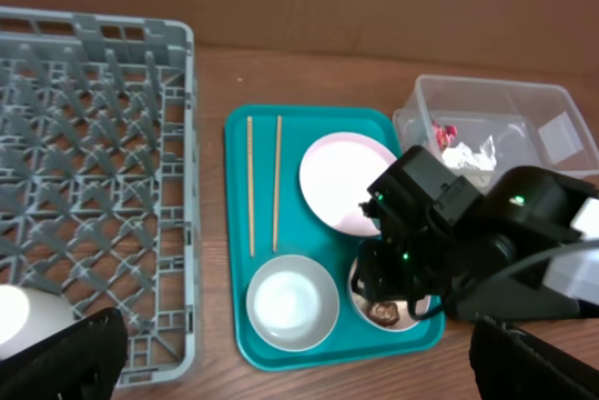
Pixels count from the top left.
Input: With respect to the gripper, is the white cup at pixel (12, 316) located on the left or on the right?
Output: Left.
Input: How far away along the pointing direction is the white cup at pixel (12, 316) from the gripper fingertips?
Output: Around 17.6 cm.
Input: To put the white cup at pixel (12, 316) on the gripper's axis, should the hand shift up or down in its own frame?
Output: Down.
